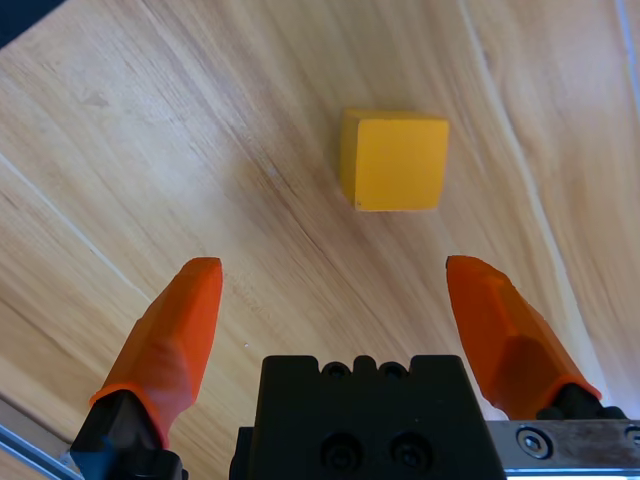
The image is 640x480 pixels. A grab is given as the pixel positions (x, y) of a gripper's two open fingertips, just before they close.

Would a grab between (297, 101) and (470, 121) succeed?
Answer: Yes

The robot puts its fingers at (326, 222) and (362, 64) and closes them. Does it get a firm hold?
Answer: Yes

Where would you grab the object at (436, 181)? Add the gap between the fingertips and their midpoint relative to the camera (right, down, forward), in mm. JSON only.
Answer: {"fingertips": [[374, 218], [391, 78]], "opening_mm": 68, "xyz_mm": [31, -47, 192]}

